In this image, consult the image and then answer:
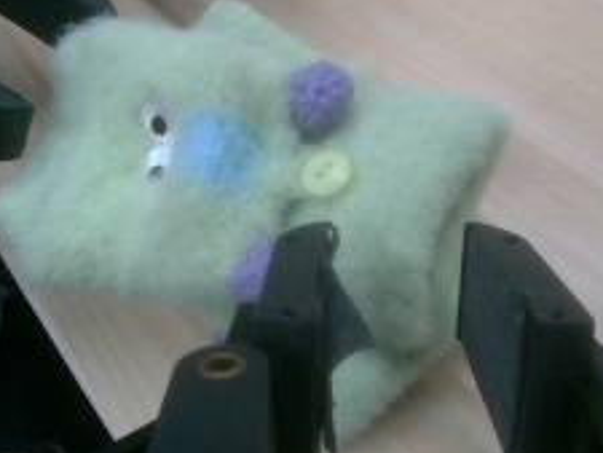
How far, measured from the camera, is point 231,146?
0.132m

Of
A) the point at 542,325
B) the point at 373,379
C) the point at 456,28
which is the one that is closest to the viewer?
the point at 542,325

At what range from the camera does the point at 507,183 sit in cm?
15.5

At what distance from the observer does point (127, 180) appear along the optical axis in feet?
0.453

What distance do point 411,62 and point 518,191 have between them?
0.058 meters

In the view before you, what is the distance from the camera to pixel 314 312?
72mm

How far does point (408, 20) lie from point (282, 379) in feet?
0.511

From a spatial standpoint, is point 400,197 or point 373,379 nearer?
point 400,197

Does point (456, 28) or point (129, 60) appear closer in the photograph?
point (129, 60)

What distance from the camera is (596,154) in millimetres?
152

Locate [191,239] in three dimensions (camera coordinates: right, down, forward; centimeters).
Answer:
(-2.3, 0.3, 12.7)

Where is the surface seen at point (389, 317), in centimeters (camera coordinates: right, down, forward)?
(1.5, 1.5, 9.8)

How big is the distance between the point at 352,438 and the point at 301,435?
65mm

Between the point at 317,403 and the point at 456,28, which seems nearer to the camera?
the point at 317,403

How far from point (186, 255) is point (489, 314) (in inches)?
2.64

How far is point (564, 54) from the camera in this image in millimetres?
170

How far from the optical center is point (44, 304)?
18.0cm

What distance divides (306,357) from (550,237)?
9.7 cm

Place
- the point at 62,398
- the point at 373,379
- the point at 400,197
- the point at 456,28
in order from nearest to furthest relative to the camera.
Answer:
the point at 400,197 → the point at 373,379 → the point at 456,28 → the point at 62,398

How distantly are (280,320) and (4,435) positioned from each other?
0.237 m

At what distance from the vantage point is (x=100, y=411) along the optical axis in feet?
0.515

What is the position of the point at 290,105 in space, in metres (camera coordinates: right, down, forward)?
(-0.002, -0.027, 0.131)

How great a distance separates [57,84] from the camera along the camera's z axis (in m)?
0.148
